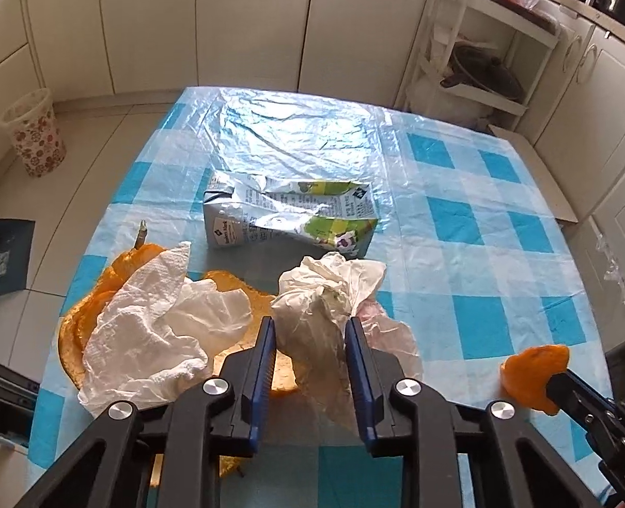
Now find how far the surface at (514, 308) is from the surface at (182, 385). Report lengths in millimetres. 269 mm
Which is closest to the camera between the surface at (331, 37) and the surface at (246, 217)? the surface at (246, 217)
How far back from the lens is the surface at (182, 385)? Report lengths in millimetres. 130 mm
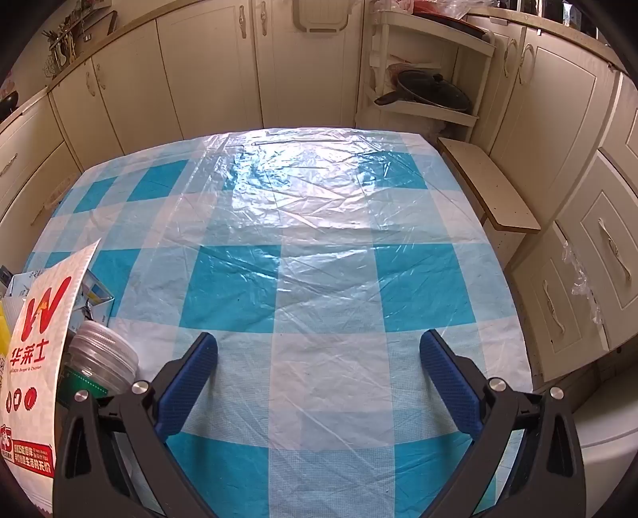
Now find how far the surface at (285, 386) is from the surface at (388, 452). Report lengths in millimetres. 50 mm
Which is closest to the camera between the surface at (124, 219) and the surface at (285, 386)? the surface at (285, 386)
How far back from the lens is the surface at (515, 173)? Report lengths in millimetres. 478 mm
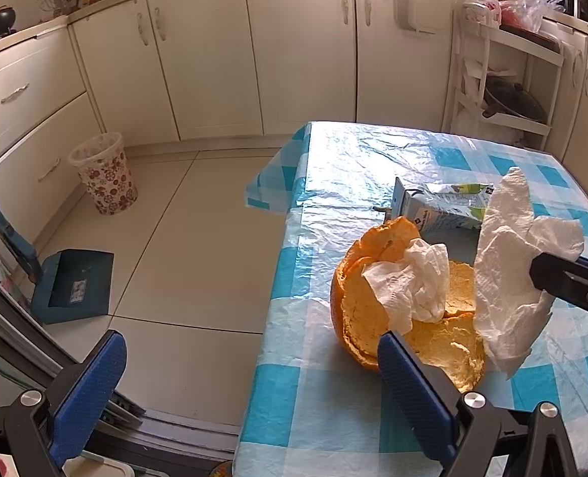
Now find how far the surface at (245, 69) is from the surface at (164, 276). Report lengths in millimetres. 791 mm
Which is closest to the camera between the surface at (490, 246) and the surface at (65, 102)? the surface at (490, 246)
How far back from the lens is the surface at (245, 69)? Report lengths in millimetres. 1025 mm
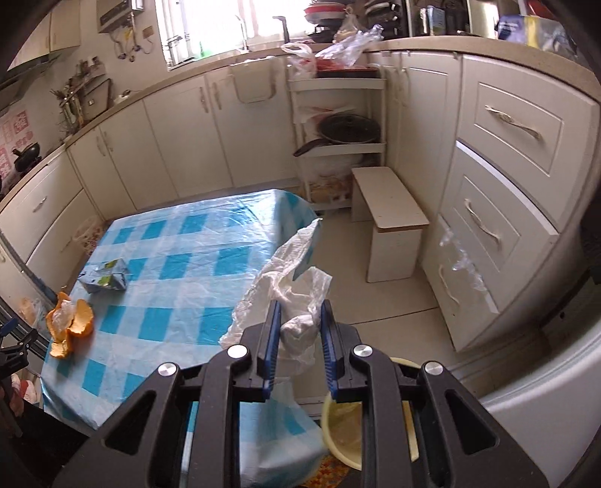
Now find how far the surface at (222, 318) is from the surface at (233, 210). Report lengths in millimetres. 240 mm
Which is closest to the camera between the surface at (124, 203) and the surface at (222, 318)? the surface at (222, 318)
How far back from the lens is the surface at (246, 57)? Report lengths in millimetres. 719 mm
